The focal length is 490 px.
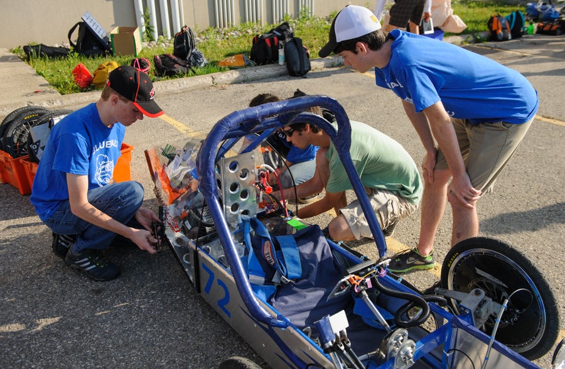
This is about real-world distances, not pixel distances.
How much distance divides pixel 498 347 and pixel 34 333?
253 cm

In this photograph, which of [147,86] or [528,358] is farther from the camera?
[147,86]

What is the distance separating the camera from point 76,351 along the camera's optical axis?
2787 millimetres

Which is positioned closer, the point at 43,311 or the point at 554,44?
the point at 43,311

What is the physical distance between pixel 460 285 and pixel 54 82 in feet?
20.9

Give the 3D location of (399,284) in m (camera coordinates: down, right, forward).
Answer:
(0.53, 0.62, 2.61)

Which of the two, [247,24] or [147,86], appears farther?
[247,24]

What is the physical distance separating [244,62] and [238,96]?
1.39m

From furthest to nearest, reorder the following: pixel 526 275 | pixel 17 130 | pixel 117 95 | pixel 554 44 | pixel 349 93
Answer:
pixel 554 44
pixel 349 93
pixel 17 130
pixel 117 95
pixel 526 275

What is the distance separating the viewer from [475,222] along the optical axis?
2996 millimetres

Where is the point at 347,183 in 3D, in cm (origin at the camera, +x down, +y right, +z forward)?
(-1, 44, 328)

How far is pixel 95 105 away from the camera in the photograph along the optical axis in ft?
10.5

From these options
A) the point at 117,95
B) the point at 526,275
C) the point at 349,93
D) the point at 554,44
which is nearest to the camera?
the point at 526,275

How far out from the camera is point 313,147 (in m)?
4.34

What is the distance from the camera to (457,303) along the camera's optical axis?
2.63m

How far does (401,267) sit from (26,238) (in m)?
2.85

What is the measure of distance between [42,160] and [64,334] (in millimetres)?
1131

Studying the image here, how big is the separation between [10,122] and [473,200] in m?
3.83

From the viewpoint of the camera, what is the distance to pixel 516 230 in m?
3.93

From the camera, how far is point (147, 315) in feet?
10.0

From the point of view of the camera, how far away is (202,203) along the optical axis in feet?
10.7

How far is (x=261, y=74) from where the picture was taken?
7.92m

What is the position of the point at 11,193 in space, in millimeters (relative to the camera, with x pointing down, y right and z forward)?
(82, -2452, 4434)
